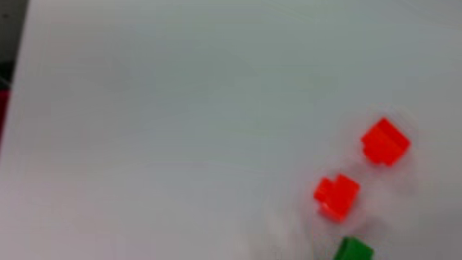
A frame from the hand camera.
Q: The red block at [386, 144]: how wide?
A: About 15 mm, judging by the image.
